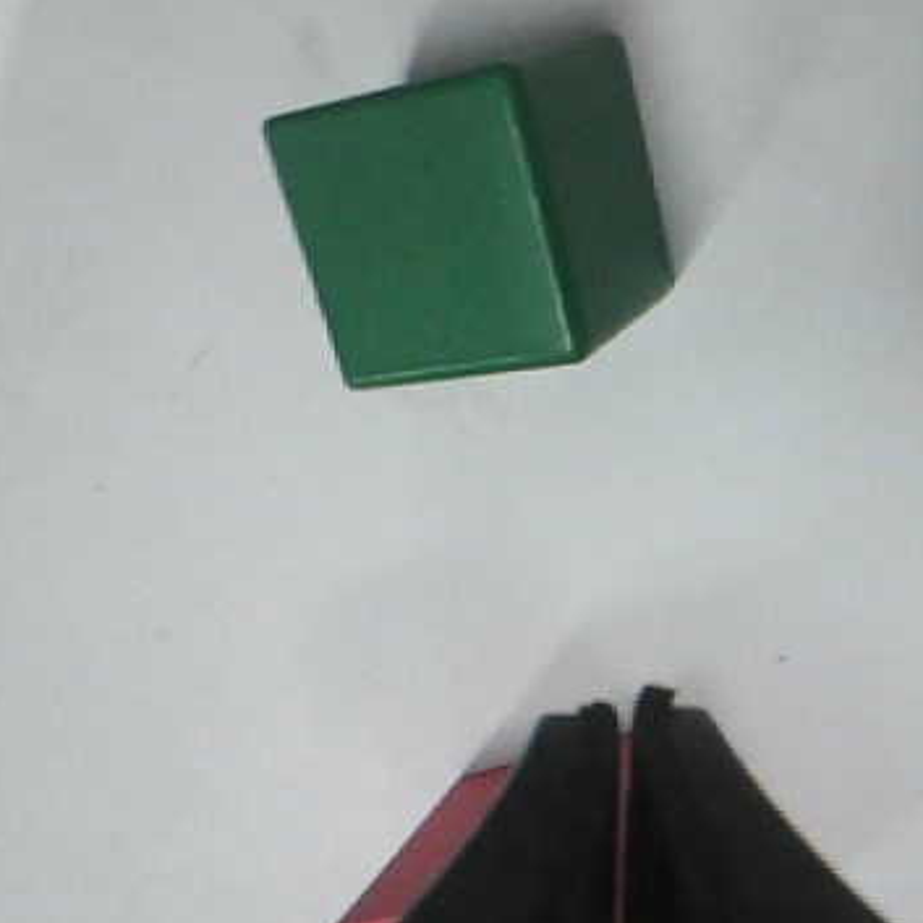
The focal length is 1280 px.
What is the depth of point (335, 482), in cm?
30.0
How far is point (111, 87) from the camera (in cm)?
28.6
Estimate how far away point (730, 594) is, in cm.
27.1
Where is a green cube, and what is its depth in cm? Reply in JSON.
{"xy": [469, 223], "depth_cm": 20.8}
